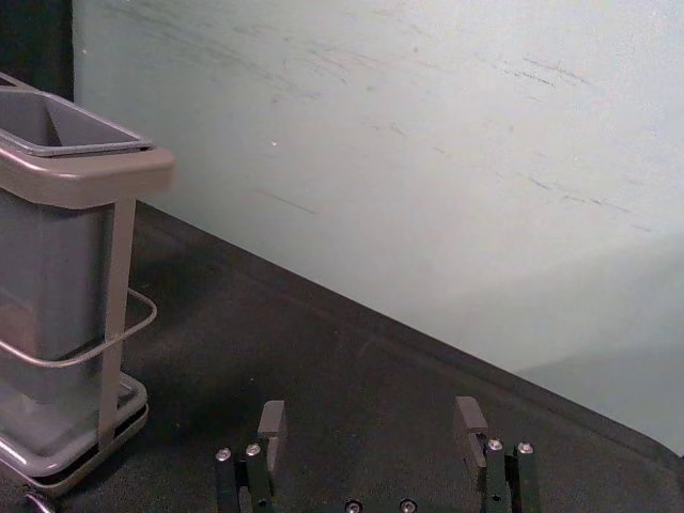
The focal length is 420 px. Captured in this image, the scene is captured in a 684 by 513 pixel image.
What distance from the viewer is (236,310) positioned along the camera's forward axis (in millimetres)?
365

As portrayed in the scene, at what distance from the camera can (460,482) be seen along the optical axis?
28.4 cm

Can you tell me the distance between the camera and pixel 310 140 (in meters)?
0.70

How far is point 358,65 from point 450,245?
315 millimetres

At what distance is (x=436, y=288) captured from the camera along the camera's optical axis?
2.367 feet

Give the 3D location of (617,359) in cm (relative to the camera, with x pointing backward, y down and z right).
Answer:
(-66.8, 16.4, 44.2)

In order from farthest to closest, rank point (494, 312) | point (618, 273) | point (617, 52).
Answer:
1. point (494, 312)
2. point (618, 273)
3. point (617, 52)

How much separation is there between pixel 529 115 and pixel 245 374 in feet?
1.71

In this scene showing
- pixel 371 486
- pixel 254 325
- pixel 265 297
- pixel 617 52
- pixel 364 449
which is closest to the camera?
pixel 371 486

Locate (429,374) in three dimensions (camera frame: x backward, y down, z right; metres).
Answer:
(-0.362, 0.101, 0.076)

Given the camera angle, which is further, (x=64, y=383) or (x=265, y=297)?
(x=265, y=297)

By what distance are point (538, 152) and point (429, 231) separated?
0.20m

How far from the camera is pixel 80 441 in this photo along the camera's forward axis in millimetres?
202

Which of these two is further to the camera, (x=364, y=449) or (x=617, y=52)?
(x=617, y=52)

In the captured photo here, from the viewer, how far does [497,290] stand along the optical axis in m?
0.69

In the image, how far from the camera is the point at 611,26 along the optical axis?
20.62 inches

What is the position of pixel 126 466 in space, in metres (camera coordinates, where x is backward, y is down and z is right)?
(-0.225, 0.113, -0.116)

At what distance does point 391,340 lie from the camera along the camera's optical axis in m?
0.39

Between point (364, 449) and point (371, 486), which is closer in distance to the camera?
point (371, 486)

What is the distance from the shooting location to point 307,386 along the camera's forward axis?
31.4 cm

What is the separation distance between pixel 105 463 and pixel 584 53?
66.3 centimetres

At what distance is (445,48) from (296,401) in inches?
20.66

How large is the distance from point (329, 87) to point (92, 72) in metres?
0.47
